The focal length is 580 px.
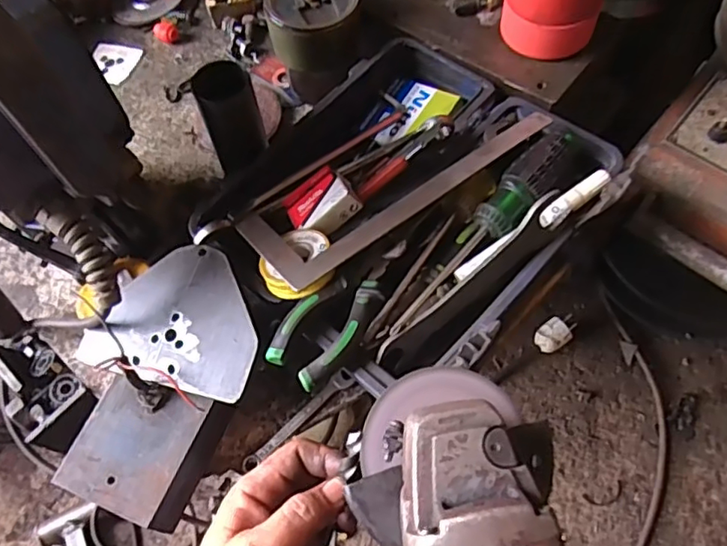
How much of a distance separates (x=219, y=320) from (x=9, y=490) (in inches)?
21.38

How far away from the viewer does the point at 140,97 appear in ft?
2.06

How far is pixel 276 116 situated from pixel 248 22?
5.29 inches

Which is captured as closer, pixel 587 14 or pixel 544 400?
pixel 587 14

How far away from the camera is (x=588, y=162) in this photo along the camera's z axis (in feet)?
1.50

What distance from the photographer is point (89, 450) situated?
1.349ft

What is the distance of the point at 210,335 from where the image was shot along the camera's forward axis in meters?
0.41

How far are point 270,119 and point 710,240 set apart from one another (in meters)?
0.43

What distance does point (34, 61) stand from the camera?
0.27m

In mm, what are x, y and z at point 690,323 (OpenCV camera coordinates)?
(435, 67, 775)

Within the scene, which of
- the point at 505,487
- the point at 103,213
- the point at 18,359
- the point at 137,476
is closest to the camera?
the point at 505,487

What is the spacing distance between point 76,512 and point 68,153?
0.57 meters

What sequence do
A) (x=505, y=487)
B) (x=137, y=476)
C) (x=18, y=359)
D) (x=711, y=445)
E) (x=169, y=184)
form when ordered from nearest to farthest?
(x=505, y=487) < (x=137, y=476) < (x=18, y=359) < (x=169, y=184) < (x=711, y=445)

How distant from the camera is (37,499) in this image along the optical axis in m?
0.74

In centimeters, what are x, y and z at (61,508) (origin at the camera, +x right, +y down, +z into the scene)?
(-38.4, 29.9, 73.9)

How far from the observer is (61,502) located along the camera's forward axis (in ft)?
2.43

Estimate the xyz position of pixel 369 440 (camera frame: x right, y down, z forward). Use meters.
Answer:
(0.003, 0.091, 0.318)

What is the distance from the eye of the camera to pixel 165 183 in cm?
57.6

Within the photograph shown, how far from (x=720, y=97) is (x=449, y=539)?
52.0 cm

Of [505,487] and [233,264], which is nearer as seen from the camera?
[505,487]

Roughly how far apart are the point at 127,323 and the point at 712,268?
0.47 meters

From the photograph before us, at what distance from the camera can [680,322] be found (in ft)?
2.55

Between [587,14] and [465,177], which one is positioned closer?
[465,177]
